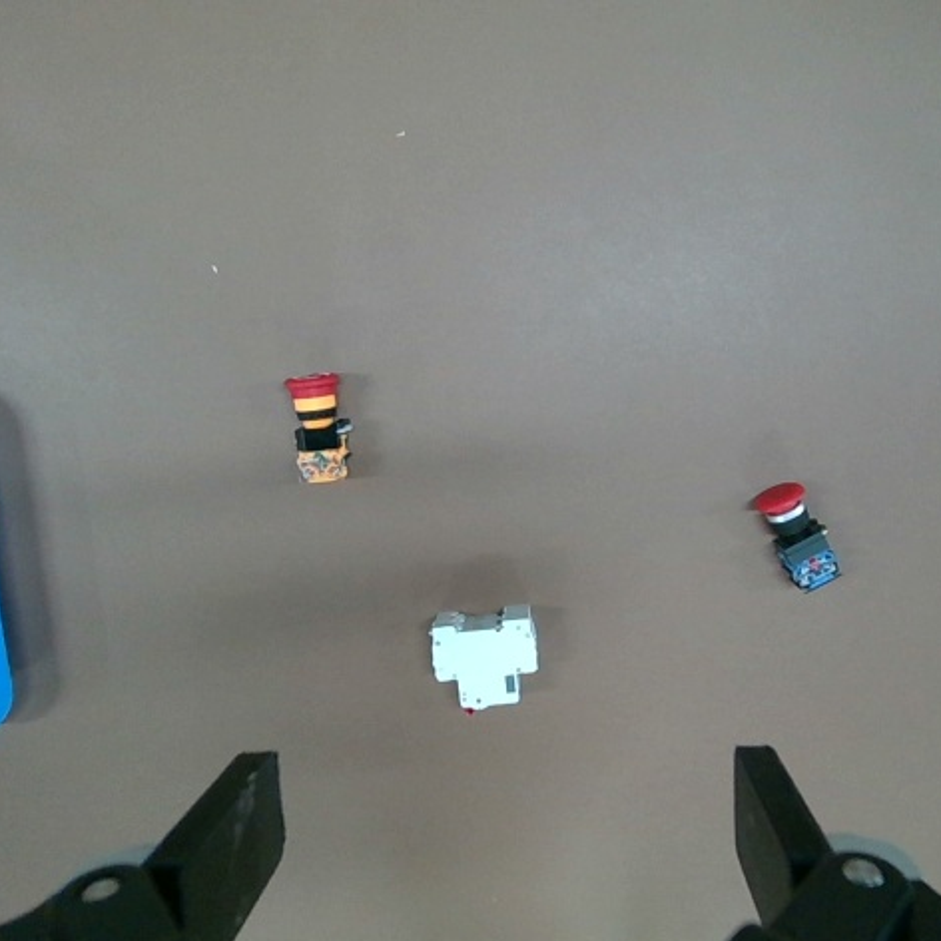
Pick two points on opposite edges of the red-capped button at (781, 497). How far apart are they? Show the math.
Real size ≈ 3.8 cm
Opposite edges: (754, 507), (803, 491)
Size in the image = √((803 - 754)² + (507 - 491)²) = 52 px
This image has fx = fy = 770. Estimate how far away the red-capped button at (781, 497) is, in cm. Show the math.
Depth = focal length · real size / size in the image = 770 · 3.8 / 52 = 56.3 cm
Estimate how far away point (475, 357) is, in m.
0.576
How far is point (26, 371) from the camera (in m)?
0.567
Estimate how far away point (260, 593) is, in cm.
59.9
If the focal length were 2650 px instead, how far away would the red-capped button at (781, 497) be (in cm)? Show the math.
Depth = focal length · real size / size in the image = 2650 · 3.8 / 52 = 193.7 cm
